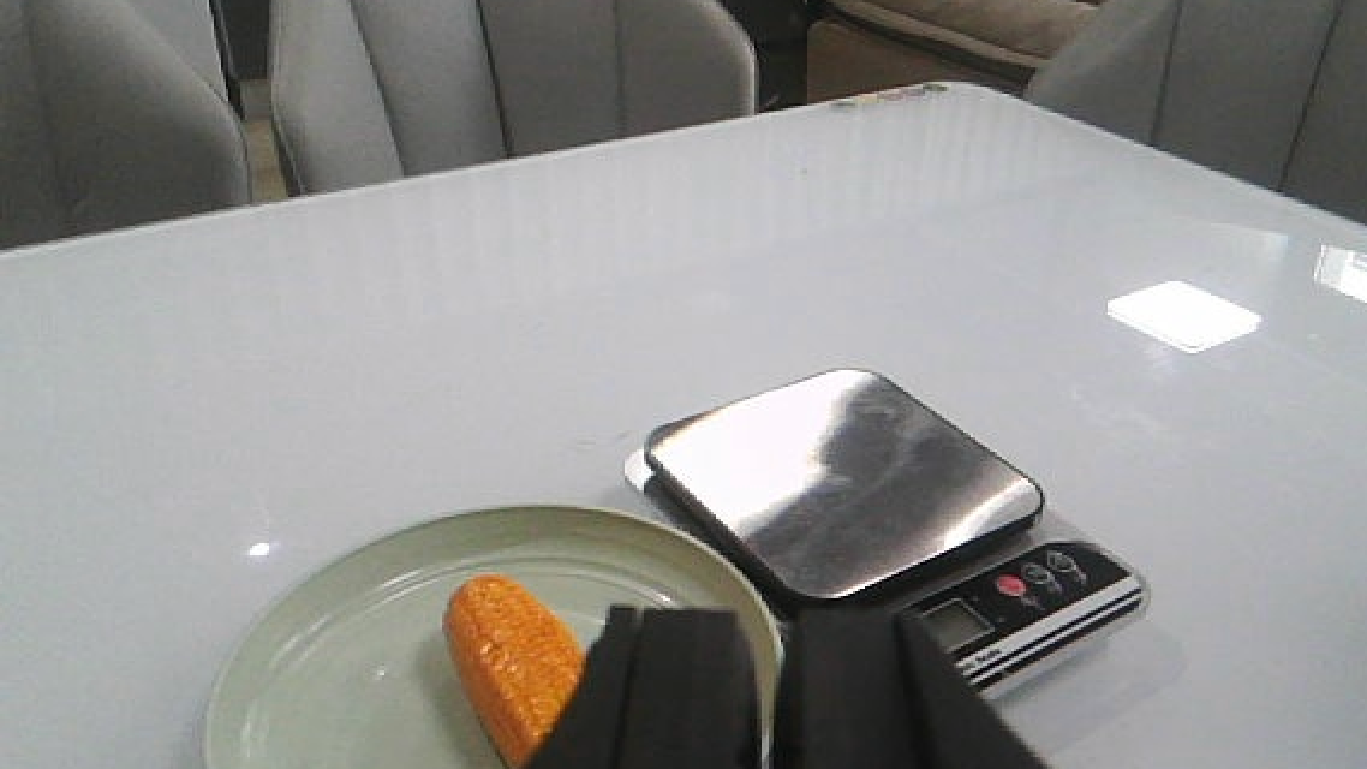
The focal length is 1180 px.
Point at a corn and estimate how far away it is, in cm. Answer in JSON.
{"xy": [515, 650], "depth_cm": 40.5}
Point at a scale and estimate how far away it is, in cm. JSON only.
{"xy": [830, 481], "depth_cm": 50.7}
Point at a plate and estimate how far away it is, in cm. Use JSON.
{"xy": [354, 767], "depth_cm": 40.2}
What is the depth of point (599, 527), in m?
0.497
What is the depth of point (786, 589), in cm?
44.8
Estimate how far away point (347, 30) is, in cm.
109.2
